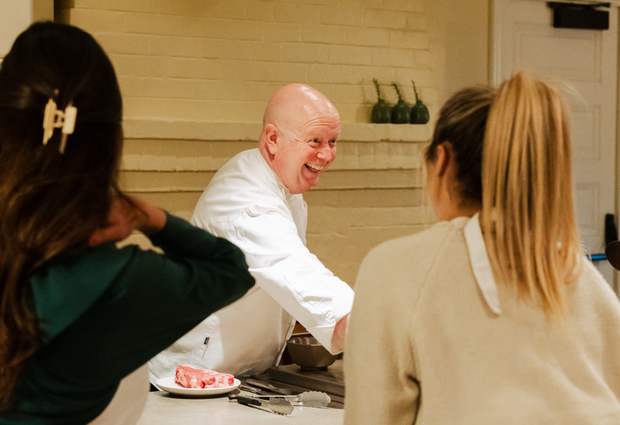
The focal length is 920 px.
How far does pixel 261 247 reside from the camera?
2.50 m

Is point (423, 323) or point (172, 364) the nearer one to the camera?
point (423, 323)

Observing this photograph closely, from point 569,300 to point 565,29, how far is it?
4.27 m

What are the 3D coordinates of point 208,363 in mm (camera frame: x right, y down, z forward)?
(-275, 409, 2493)

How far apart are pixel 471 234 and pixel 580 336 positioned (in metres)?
0.20

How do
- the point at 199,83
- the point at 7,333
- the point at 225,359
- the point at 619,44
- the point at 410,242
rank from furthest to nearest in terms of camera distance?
the point at 619,44, the point at 199,83, the point at 225,359, the point at 410,242, the point at 7,333

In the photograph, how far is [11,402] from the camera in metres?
1.11

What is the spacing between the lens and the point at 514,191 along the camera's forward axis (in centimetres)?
121

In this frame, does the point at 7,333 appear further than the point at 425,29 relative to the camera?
No

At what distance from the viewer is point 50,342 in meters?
1.10

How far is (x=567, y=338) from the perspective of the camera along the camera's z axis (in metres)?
1.22

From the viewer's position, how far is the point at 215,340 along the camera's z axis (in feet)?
8.17

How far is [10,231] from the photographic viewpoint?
108 centimetres

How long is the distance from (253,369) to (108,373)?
1403 millimetres

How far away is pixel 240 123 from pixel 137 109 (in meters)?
0.47

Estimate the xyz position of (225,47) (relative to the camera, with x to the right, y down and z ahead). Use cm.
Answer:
(-39, -75, 421)

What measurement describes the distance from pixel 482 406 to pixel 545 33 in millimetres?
4295

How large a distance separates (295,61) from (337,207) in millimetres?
730

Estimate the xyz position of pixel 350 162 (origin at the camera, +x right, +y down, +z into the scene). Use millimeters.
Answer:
(194, -241, 4457)

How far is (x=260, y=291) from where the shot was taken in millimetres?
2586

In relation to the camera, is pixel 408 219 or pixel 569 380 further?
pixel 408 219

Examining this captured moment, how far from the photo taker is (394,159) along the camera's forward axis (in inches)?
181

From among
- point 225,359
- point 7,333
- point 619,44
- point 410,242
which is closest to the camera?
point 7,333
